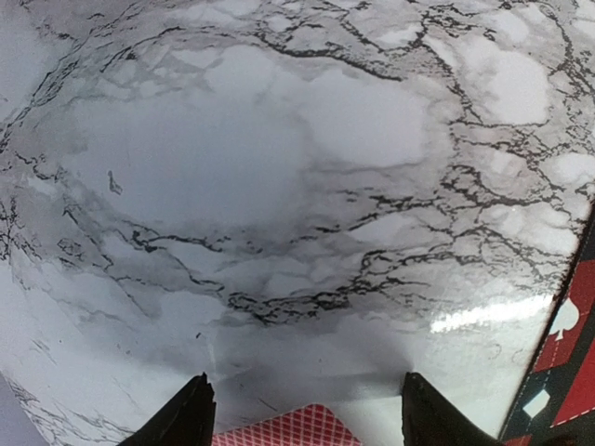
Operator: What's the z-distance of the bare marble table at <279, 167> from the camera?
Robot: around 8 cm
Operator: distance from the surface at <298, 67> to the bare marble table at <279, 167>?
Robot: around 3 cm
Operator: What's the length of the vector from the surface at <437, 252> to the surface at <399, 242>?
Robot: around 1 cm
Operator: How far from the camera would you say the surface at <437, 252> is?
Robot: around 8 cm
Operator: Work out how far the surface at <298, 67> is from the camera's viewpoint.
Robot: around 7 cm
